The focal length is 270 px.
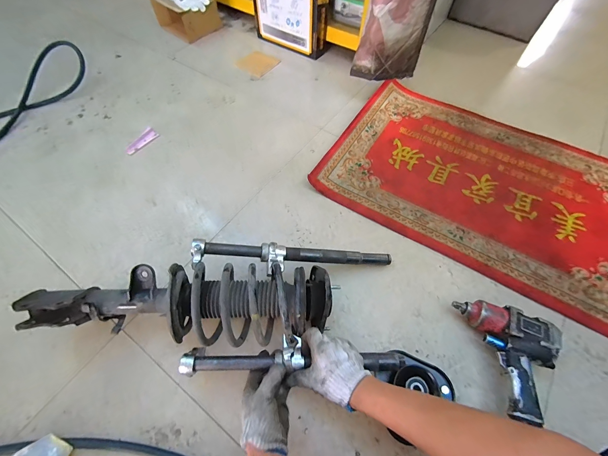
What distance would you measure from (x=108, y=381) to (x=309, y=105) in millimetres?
990

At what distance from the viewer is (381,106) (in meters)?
0.958

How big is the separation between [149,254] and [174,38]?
3.746 feet

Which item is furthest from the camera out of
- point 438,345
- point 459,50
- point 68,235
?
point 459,50

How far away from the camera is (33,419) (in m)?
0.522

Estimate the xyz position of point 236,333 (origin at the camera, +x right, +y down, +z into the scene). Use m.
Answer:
(-0.145, 0.227, 0.578)

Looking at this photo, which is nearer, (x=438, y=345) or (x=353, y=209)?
(x=438, y=345)

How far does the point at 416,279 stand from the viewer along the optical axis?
654 millimetres

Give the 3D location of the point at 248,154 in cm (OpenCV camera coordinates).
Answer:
(-17.8, -23.7, 86.5)

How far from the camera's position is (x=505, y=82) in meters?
1.159

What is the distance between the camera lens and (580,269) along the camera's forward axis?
66.5cm

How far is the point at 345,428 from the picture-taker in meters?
0.509

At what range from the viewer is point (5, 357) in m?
0.579

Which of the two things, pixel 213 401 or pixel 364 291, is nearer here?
pixel 213 401

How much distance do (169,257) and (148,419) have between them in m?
0.347

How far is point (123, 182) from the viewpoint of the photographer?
2.652ft

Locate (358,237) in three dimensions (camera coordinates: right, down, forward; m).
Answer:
(0.146, 0.026, 0.714)

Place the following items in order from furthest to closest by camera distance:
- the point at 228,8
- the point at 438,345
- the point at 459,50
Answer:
the point at 228,8 > the point at 459,50 > the point at 438,345

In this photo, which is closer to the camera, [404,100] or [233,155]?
[233,155]

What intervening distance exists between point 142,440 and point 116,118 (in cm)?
99.9

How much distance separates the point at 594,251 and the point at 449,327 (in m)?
0.479

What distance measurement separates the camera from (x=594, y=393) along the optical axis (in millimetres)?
532

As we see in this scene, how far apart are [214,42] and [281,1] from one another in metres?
0.378
